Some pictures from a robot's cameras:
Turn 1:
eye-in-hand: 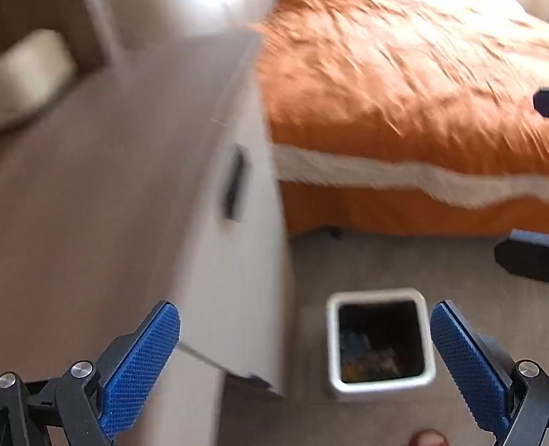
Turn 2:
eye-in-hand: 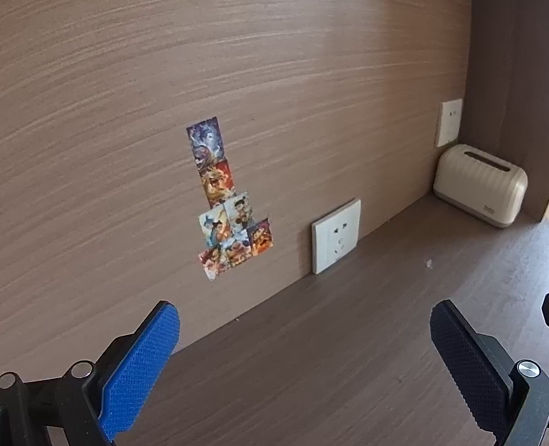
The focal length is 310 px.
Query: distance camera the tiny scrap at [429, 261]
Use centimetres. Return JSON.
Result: {"result_cm": 41.6}
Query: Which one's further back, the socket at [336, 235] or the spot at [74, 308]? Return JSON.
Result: {"result": "socket at [336, 235]"}
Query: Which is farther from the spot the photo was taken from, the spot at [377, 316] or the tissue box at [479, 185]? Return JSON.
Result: {"result": "tissue box at [479, 185]"}
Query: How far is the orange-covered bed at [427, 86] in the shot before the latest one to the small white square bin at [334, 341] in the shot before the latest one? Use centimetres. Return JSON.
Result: {"result_cm": 64.7}
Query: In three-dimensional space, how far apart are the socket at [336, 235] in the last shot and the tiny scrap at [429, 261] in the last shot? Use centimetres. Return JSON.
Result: {"result_cm": 15.1}
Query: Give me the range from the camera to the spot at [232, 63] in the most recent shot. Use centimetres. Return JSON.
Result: {"result_cm": 23.0}
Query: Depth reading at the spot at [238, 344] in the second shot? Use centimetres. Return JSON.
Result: {"result_cm": 34.7}
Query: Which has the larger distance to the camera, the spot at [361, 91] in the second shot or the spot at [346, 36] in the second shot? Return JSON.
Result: {"result": "spot at [361, 91] in the second shot"}
